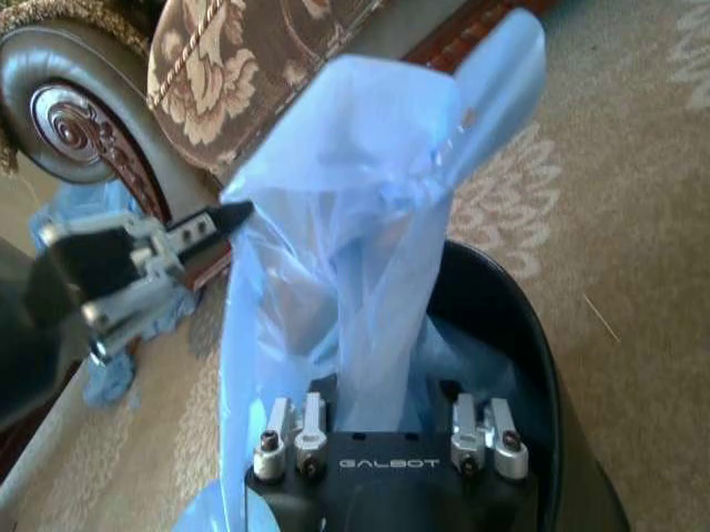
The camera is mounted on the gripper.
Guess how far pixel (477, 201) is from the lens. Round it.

roughly 63 cm

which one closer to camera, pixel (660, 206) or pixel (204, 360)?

pixel (660, 206)

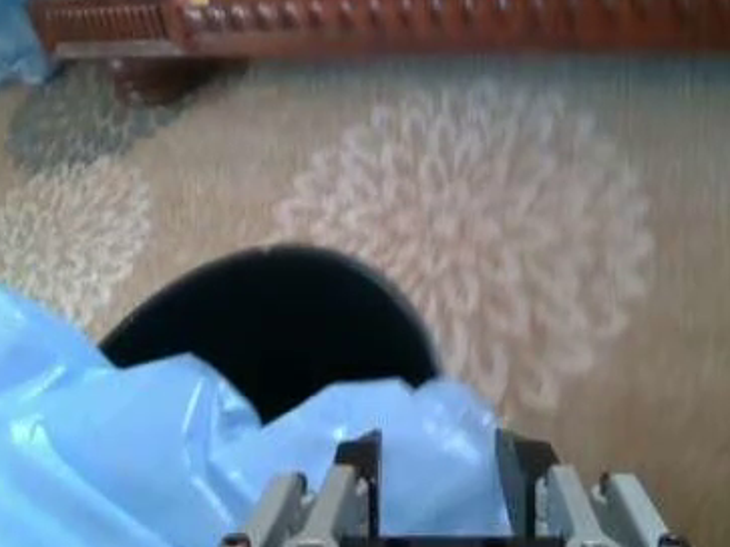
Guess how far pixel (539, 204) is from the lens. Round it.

roughly 74 cm

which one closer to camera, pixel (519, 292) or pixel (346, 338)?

pixel (346, 338)

